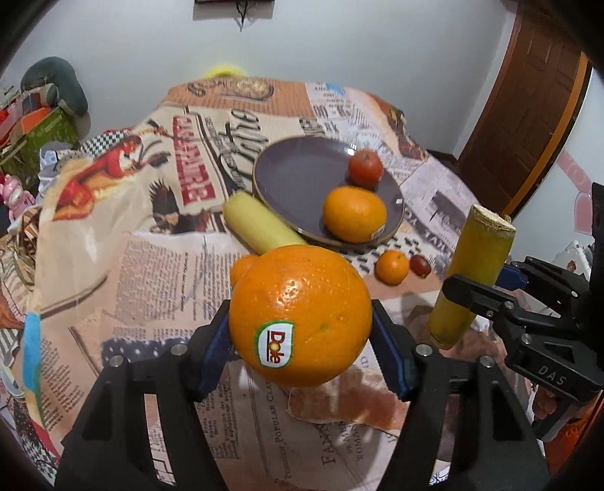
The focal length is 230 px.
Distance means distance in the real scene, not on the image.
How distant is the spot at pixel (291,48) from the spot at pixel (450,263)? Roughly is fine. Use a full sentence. The estimated distance from the spot at pixel (291,48) to the spot at pixel (450,263) is 134 centimeters.
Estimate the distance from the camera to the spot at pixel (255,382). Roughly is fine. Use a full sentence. The depth at the spot at pixel (255,382) is 14 centimeters.
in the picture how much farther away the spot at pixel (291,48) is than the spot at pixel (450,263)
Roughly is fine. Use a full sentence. The additional distance from the camera to the spot at pixel (291,48), beyond the spot at pixel (450,263), is 79 centimeters.
